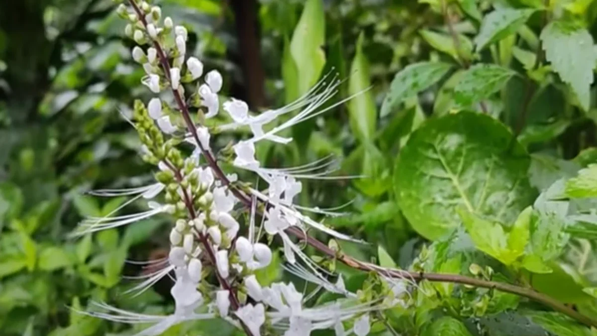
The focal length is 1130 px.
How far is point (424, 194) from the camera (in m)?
0.653
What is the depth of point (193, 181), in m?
0.496
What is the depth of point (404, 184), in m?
0.650
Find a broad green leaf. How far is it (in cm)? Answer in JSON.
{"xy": [460, 174], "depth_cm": 65.8}
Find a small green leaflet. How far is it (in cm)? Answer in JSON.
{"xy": [412, 83], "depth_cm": 71.4}
